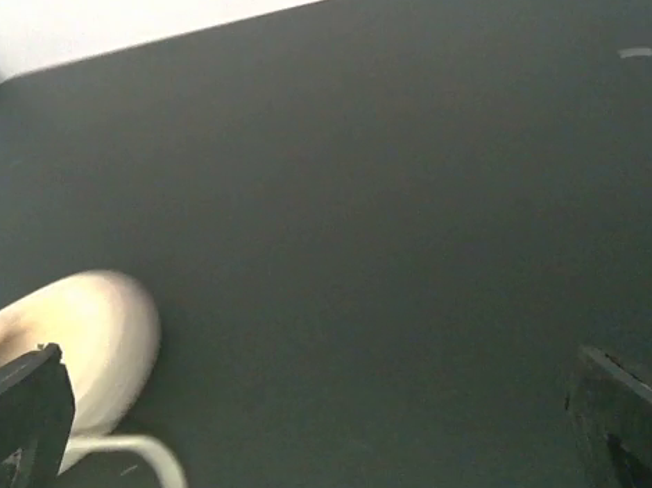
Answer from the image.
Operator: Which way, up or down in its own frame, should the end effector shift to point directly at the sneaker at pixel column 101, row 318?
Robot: down
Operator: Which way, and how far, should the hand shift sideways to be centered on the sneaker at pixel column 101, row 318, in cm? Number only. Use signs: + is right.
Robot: -12.8
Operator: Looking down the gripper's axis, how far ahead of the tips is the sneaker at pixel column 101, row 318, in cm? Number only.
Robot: 18.6
